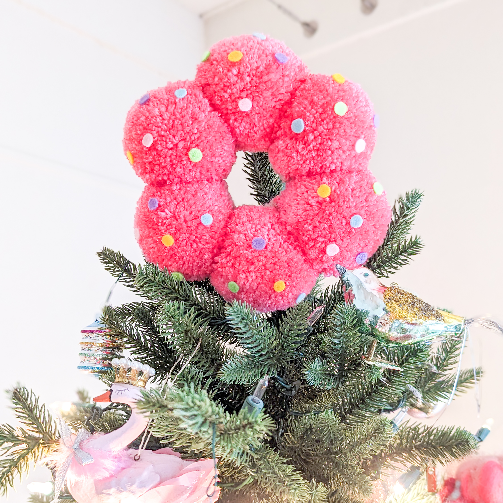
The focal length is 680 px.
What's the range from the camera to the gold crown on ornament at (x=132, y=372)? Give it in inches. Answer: 18.0 inches
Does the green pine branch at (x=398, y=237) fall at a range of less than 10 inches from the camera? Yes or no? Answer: no
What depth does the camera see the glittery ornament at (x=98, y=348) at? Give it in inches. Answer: 20.7 inches
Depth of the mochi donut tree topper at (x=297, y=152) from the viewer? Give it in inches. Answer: 19.5 inches
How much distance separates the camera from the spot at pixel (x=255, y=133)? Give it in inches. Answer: 20.0 inches
